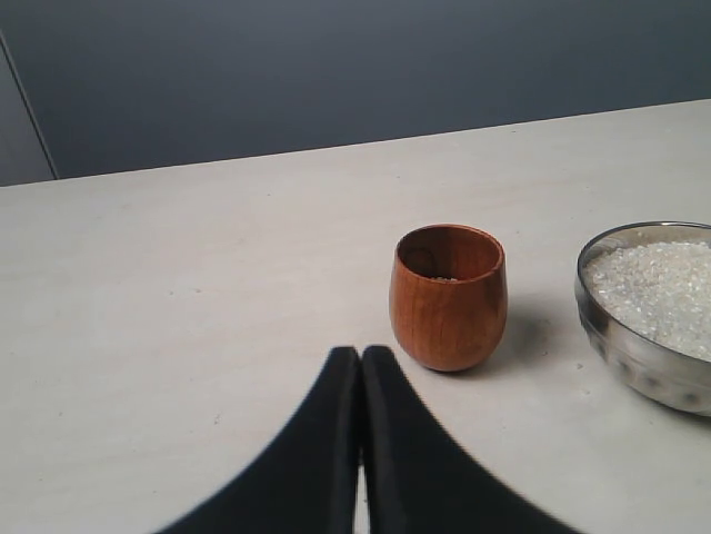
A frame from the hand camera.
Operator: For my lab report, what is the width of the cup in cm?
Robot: 7.2 centimeters
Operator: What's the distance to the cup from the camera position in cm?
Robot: 31.1 centimeters
